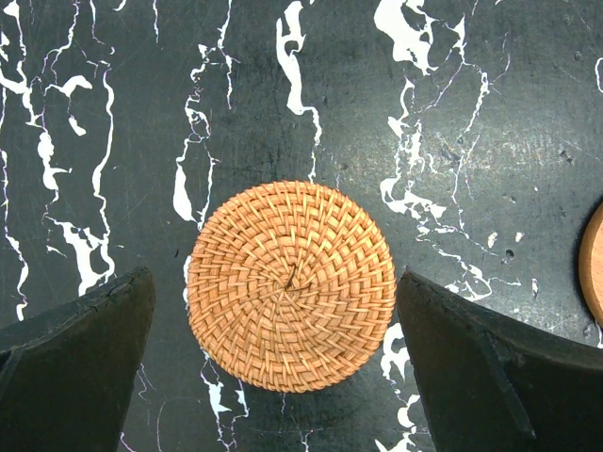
Need depth of pixel (415, 297) from the camera. Measure in millimetres. Roughly is fine. Tell me briefly.
It's roughly 132 millimeters from the lens.
From this vantage point, how far off is pixel (328, 420), in millimetres? Roughly is fine. Tell me briefly.
195 millimeters, roughly.
What is the distance between pixel (411, 85) and pixel (446, 401), measured point to point, in millimetres? Roughly is fine. Tell me briefly.
That's roughly 136 millimeters.
distance pixel (278, 396) and pixel (334, 309)
Measure in millimetres. Roughly is fine. Tell me briefly.
Estimated: 53 millimeters.
Is pixel (334, 309) farther from the camera than pixel (446, 401)?
Yes.
